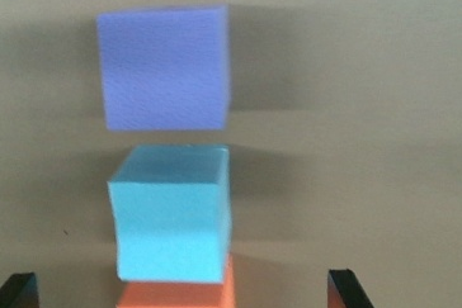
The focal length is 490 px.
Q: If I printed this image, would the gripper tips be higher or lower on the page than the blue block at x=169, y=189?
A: lower
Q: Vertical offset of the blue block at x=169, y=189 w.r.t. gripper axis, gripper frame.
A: up by 0.6cm
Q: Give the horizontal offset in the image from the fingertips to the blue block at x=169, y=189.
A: left by 1.2cm
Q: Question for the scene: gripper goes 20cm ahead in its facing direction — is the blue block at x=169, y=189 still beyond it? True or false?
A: false
